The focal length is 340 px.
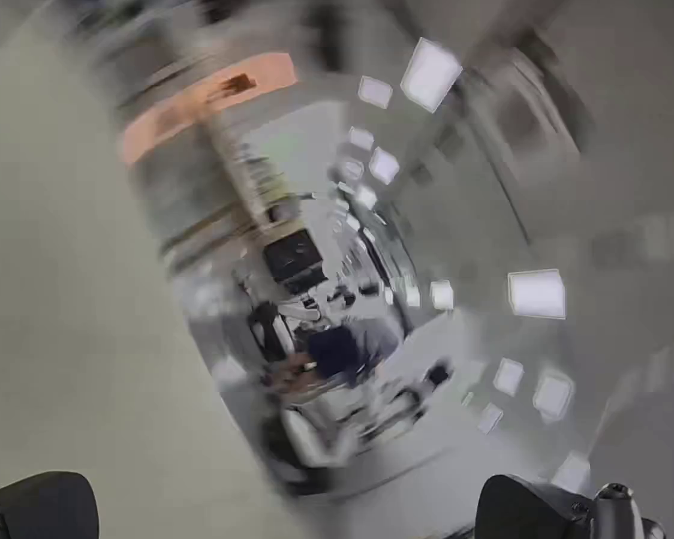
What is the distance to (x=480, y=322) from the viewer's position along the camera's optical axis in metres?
6.000

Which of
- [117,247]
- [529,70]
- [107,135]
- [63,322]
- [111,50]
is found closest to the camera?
[63,322]

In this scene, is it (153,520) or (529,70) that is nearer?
(153,520)

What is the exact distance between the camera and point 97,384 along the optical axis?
44.4cm

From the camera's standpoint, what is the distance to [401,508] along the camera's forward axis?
243.1 centimetres

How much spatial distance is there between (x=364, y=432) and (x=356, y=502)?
3.598 ft

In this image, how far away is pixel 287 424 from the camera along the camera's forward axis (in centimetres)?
222.2

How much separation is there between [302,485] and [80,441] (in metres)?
2.254

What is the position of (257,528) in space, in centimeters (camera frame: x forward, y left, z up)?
(60.6, 16.6, -58.7)

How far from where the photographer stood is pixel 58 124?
0.660 meters

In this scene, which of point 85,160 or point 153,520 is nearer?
point 153,520

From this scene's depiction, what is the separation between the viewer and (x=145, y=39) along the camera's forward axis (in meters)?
1.919

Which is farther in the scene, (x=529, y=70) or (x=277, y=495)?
(x=529, y=70)

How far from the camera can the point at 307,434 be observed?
87.79 inches

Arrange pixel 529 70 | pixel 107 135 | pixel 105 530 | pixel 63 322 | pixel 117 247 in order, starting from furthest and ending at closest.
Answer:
pixel 529 70 → pixel 107 135 → pixel 117 247 → pixel 63 322 → pixel 105 530

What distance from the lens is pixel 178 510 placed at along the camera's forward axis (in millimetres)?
429

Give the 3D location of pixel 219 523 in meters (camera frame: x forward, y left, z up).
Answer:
(0.499, 0.215, -0.486)

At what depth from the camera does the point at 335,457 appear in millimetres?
2256

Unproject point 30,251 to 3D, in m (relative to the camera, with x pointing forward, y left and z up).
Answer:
(0.421, 0.515, 0.051)

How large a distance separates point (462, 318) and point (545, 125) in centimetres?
410.1

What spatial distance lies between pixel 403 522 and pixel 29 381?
291.0 centimetres

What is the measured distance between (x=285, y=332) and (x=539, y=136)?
327.0 cm

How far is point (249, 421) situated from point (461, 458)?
6.491 feet
